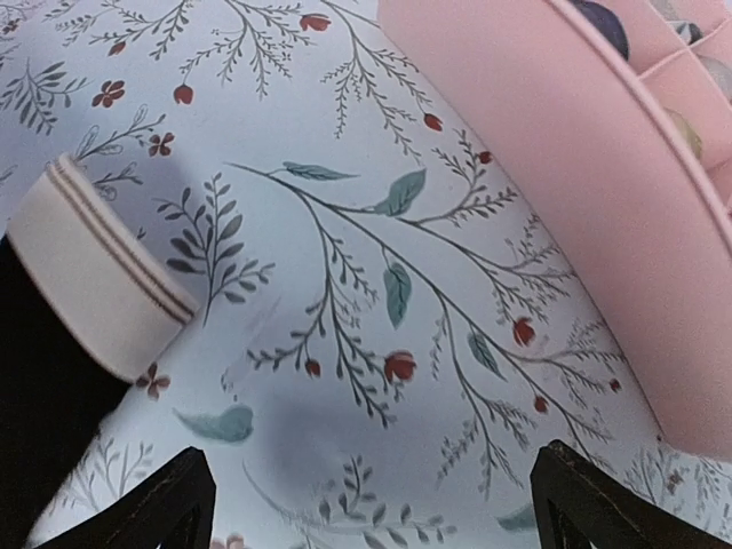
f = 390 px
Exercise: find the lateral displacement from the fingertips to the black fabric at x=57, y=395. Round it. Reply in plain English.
Taken left-right from the claw, the black fabric at x=57, y=395 is located 4 inches to the left.
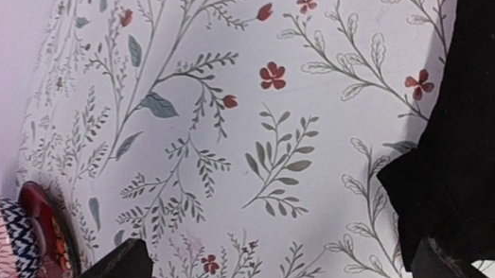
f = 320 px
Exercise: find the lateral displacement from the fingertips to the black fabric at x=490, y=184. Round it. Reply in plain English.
Taken left-right from the claw, the black fabric at x=490, y=184 is located 3 inches to the right.
